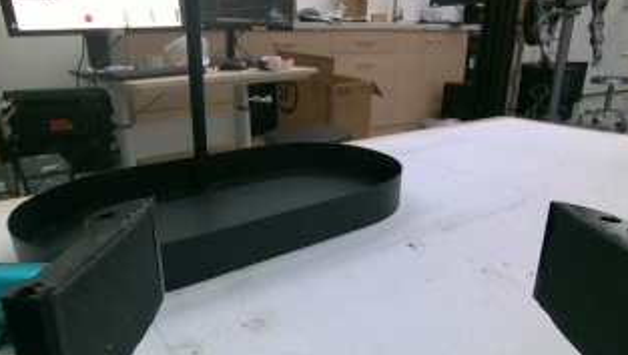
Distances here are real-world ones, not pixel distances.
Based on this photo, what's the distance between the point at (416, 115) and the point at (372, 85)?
1215 mm.
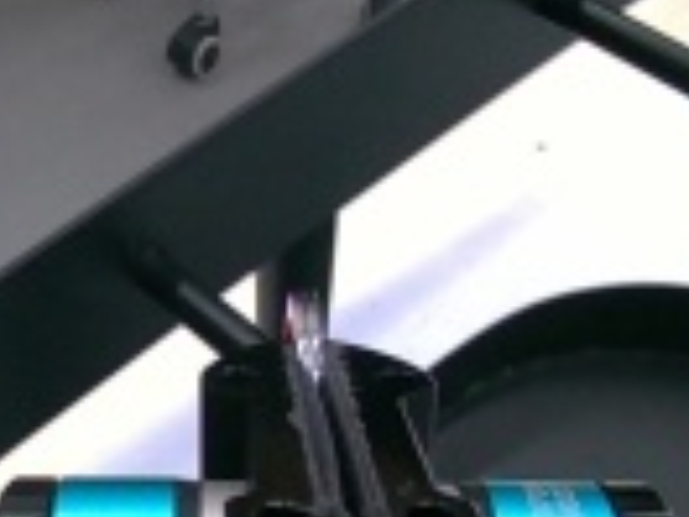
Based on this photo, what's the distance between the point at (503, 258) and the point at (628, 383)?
59 mm.
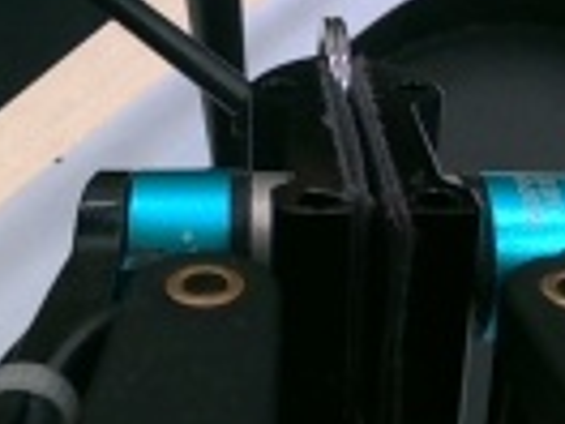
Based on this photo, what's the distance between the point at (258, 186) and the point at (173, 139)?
249 mm.
